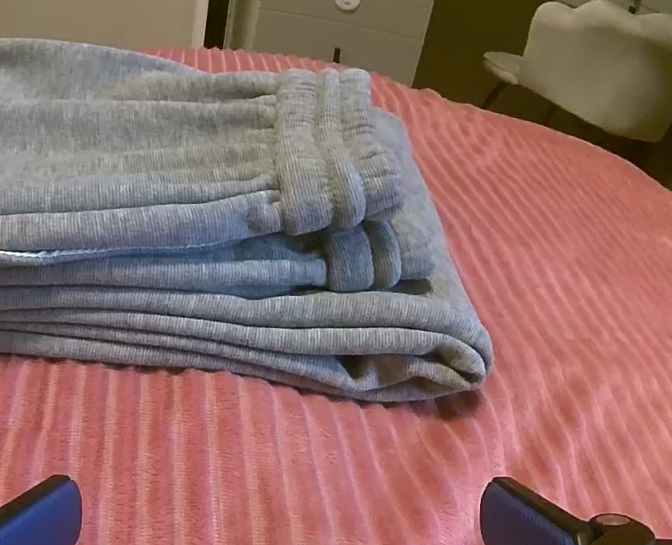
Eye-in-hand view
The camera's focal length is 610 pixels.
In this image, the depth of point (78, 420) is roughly 26.6cm.
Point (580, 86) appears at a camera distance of 132.3cm.
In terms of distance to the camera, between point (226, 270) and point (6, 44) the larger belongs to point (6, 44).
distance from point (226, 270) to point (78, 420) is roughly 10.1cm
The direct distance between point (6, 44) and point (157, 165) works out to 18.4cm.
